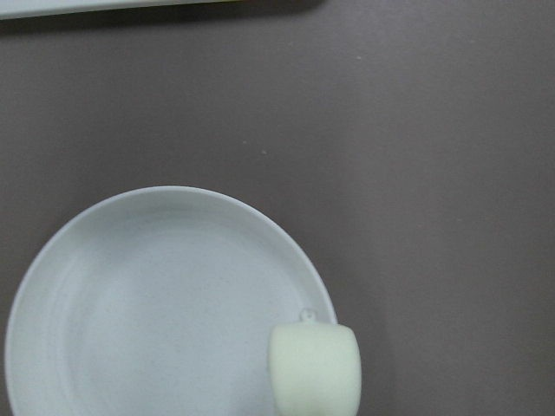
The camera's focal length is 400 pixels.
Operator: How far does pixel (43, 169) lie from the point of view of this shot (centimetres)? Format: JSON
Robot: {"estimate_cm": 27.3}
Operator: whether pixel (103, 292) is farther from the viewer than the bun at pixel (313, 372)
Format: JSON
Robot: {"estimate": true}
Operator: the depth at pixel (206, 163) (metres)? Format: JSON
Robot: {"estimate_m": 0.266}
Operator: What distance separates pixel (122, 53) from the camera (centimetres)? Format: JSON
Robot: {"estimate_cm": 27.5}
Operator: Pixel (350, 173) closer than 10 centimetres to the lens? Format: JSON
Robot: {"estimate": false}
